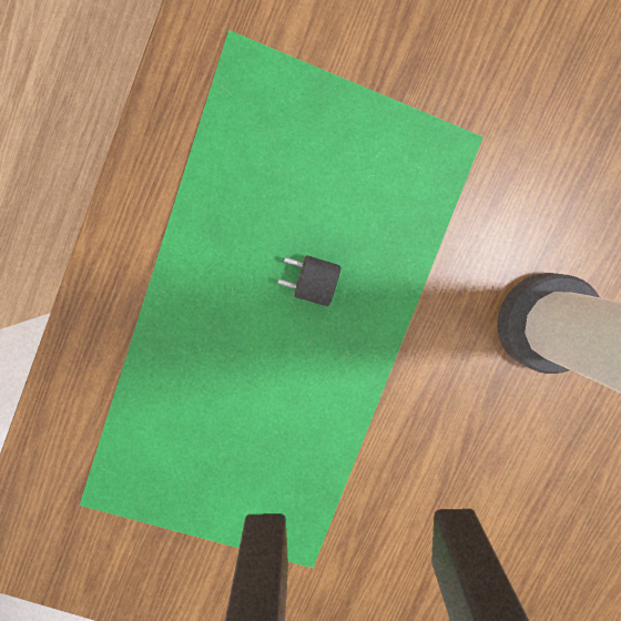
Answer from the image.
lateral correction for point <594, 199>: Right 10 in.
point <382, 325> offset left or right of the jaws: Right 2 in.
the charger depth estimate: 14 in.
